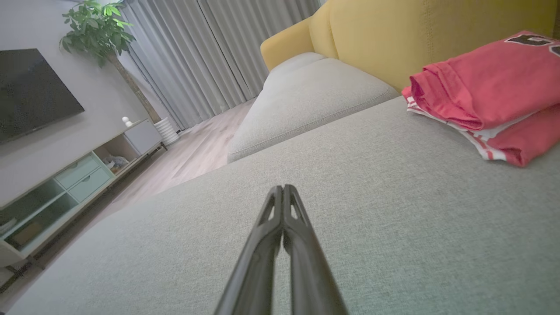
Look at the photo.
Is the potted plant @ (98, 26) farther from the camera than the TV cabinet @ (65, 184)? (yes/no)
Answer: Yes
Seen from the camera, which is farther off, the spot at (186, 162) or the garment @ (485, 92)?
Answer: The spot at (186, 162), by depth.
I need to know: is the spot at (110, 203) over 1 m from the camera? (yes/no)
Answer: Yes
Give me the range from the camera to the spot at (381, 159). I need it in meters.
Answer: The spot at (381, 159) sits about 0.26 m away.
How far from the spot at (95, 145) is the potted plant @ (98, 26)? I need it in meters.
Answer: Estimated: 1.40 m.
